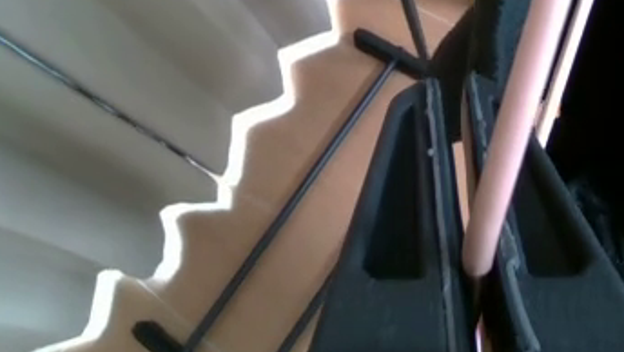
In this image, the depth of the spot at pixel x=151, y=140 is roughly 114.0 centimetres.
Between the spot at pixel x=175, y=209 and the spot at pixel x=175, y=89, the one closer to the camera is the spot at pixel x=175, y=89.
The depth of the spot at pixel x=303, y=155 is 133.5 centimetres.
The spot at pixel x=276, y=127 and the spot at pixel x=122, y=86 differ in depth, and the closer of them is the spot at pixel x=122, y=86.
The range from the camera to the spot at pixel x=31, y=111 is 92.9 centimetres.
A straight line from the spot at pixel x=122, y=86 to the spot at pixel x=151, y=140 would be 13.5 centimetres long.
